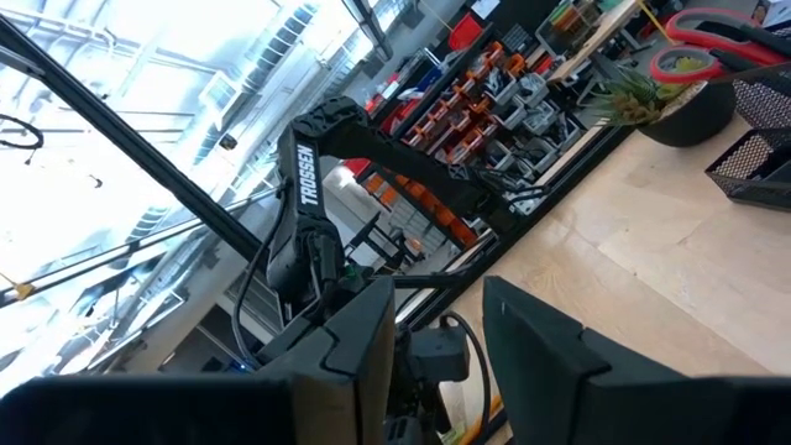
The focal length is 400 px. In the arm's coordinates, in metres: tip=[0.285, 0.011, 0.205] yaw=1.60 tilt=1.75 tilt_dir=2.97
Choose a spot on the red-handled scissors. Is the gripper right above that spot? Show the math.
Red-handled scissors: pixel (729, 42)
Going straight down, the gripper lands: below the picture
Offset right in the picture ≈ 0.287 m
Offset up in the picture ≈ 0.231 m
Picture right, in the arm's axes = (cos(yaw), sin(yaw)) = (cos(1.60), sin(1.60)) = (-0.029, 1.000)
Picture up, in the arm's axes = (-sin(yaw), cos(yaw)) = (-1.000, -0.029)
Move = offset right · picture right + offset up · picture up = 0.287 · (-0.029, 1.000) + 0.231 · (-1.000, -0.029) = (-0.239, 0.280) m
Goal = tip + move = (0.285, 0.011) + (-0.239, 0.280) = (0.046, 0.291) m
Distance to move = √((-0.239)² + 0.280²) = 0.368 m
Lined up (within 0.02 m)? 0.368 ≥ 0.02, so no
